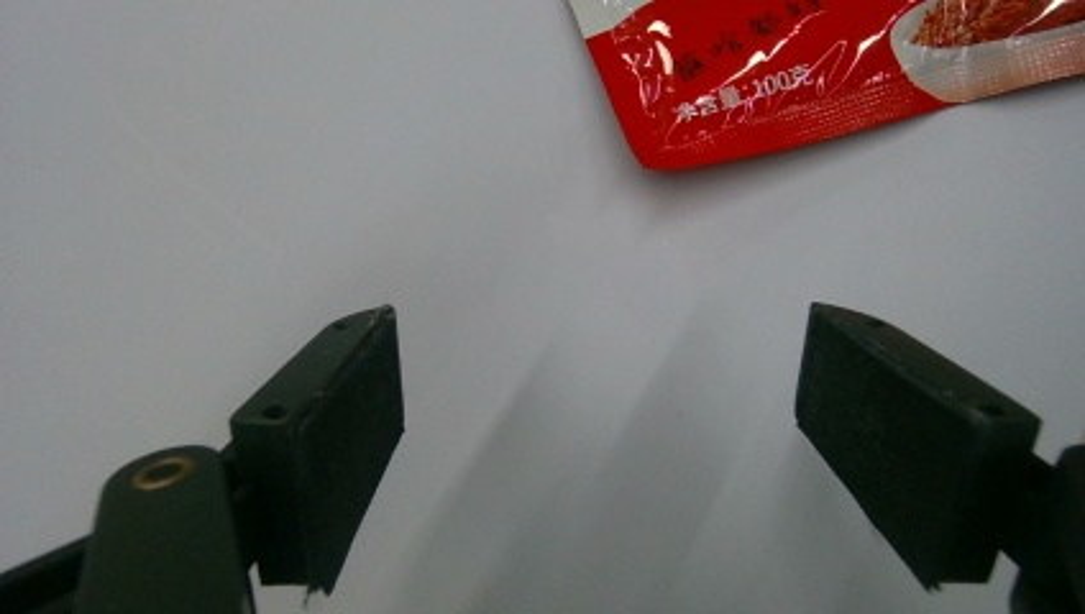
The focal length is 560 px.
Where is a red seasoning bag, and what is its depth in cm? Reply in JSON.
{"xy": [748, 78], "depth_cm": 14.9}
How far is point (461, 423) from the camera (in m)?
0.135
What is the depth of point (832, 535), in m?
0.112
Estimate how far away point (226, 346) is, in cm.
15.6
